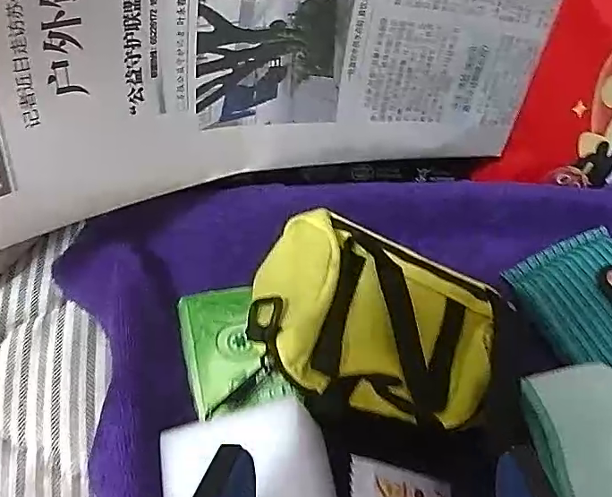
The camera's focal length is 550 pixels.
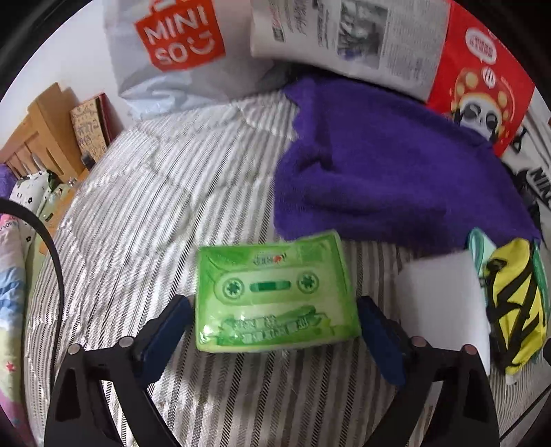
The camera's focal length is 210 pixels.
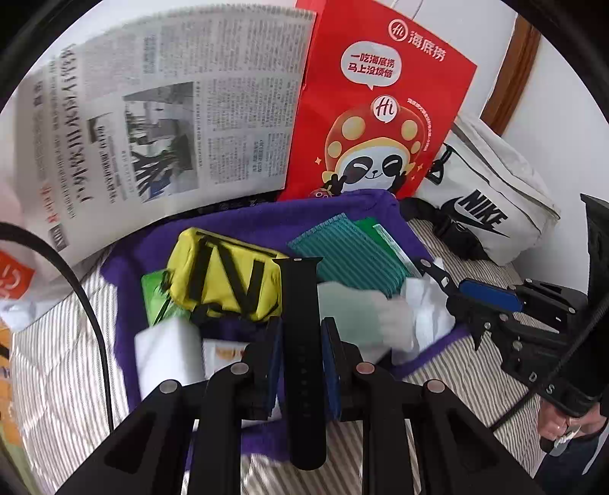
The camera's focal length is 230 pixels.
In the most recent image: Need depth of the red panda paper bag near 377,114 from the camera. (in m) 0.207
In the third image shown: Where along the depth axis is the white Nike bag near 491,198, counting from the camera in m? 0.273
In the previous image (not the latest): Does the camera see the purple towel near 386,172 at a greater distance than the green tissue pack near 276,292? Yes.
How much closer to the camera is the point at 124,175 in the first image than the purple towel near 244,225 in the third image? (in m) 0.040
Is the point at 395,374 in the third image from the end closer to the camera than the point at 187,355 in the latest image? No.
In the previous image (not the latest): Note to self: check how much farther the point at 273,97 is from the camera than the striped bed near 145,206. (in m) 0.094
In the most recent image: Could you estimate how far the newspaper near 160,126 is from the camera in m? 0.142
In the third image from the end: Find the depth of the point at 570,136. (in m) 0.265
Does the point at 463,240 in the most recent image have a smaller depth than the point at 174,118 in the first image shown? No.
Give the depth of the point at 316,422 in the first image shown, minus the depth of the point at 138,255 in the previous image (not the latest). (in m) 0.041
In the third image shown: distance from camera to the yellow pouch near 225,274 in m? 0.187
